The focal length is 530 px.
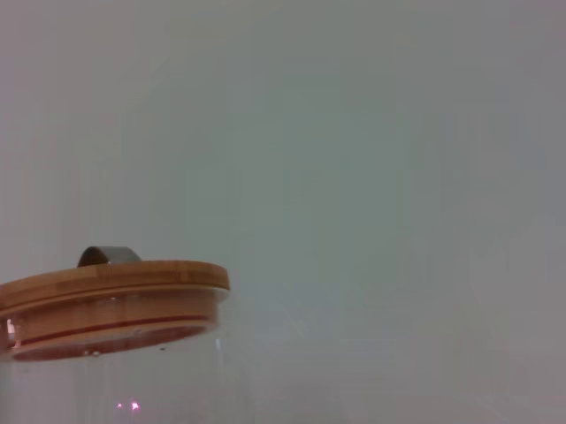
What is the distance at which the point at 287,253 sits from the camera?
1.354ft

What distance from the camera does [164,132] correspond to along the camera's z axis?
451 mm

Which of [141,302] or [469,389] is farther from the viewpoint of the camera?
[469,389]

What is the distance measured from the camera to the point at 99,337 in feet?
0.896

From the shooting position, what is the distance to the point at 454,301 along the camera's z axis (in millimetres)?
375

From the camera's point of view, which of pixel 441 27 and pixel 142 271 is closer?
pixel 142 271

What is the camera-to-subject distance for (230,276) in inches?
16.79

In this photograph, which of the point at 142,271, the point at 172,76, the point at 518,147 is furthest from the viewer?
the point at 172,76

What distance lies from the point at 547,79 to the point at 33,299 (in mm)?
345

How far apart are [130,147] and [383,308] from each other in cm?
25.0

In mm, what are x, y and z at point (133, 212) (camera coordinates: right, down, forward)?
(-132, -1, 457)

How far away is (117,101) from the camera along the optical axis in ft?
1.529

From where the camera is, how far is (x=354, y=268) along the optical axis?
1.302ft

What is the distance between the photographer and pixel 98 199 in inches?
18.47

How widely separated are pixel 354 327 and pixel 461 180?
0.429ft

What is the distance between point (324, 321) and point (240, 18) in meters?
0.249

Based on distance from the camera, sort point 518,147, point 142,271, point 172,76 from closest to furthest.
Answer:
point 142,271 → point 518,147 → point 172,76

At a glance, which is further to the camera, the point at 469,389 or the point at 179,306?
the point at 469,389

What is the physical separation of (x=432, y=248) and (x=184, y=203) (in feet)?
0.659

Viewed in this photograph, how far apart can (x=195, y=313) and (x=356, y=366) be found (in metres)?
0.149

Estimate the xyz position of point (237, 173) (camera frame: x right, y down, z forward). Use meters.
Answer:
(-0.041, -0.032, 0.429)

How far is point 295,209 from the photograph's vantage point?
0.412 metres

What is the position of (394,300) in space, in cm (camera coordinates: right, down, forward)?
(7.6, 6.3, 38.7)
